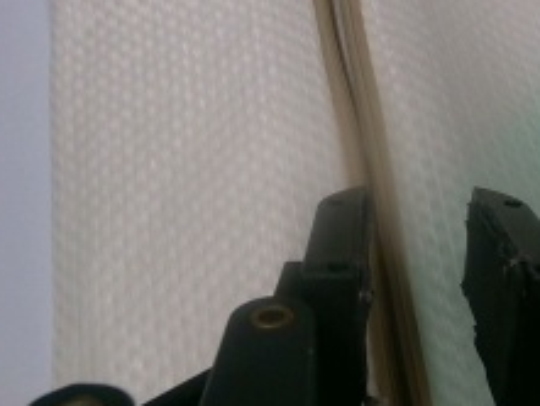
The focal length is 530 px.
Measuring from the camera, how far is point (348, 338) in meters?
0.076

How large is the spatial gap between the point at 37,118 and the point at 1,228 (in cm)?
3.2

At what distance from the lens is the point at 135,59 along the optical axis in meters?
0.167

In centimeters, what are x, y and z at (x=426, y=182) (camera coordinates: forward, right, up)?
(12.7, 3.9, 0.5)

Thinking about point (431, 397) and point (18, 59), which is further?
point (18, 59)

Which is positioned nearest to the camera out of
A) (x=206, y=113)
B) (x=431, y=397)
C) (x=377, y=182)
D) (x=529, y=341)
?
(x=529, y=341)

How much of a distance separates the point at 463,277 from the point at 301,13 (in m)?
0.098

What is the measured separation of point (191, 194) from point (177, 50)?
0.050m

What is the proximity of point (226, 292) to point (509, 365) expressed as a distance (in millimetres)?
73

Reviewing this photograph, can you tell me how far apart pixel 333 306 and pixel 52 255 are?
0.096 metres

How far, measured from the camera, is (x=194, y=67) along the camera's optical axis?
16.4 centimetres

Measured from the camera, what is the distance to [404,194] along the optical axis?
0.126 m

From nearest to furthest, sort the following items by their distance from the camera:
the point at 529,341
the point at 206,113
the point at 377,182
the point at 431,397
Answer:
the point at 529,341, the point at 431,397, the point at 377,182, the point at 206,113

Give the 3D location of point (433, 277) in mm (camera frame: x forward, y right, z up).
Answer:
(114, 36, -17)

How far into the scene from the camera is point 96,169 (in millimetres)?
149

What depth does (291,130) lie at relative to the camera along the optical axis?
5.82 inches

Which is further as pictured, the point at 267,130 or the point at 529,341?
the point at 267,130

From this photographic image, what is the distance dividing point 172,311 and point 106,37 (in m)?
0.088

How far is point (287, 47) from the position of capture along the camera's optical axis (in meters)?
0.160

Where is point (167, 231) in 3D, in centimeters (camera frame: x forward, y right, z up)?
(13.9, -2.5, -0.7)

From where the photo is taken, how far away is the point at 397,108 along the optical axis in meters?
0.139

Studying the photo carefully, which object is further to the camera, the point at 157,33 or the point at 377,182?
the point at 157,33

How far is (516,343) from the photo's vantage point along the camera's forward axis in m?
0.072
